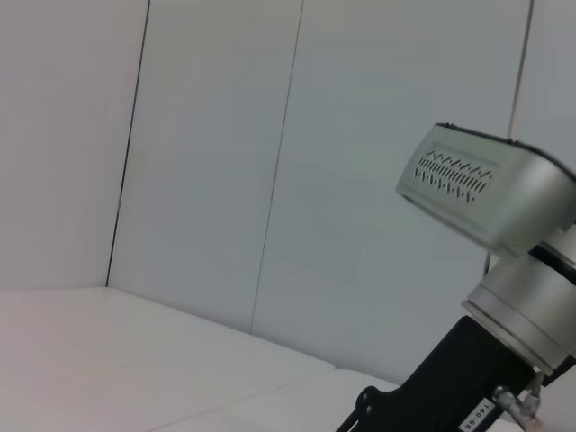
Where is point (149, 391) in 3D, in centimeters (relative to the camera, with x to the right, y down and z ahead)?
(-15.2, 19.9, 63.8)

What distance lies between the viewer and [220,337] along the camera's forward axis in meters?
0.93

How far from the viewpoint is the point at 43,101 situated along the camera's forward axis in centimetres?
101.8

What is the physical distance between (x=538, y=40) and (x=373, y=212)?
1.112 ft

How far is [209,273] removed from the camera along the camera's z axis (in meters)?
1.06

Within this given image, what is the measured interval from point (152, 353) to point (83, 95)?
1.855 ft

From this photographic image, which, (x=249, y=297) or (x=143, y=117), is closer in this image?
(x=249, y=297)

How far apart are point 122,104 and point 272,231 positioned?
448mm

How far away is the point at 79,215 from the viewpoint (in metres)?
1.11

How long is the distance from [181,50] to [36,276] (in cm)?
53.0

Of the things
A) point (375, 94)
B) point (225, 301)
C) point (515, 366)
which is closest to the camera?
point (515, 366)

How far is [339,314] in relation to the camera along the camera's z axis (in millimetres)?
907

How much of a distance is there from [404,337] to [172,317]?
16.82 inches

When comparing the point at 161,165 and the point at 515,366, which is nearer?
the point at 515,366

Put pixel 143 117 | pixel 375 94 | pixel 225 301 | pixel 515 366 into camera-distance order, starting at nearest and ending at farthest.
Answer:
pixel 515 366 → pixel 375 94 → pixel 225 301 → pixel 143 117

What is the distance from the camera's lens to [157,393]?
638mm

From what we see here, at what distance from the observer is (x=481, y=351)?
340 mm

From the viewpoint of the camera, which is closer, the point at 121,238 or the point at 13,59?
the point at 13,59

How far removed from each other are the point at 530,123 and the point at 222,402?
558 mm

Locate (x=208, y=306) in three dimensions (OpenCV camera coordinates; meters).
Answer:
(-0.141, 0.167, 1.051)

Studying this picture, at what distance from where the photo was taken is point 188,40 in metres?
1.12

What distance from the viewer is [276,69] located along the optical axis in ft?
3.31

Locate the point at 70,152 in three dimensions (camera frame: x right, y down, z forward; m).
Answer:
(-0.411, -0.131, 1.076)
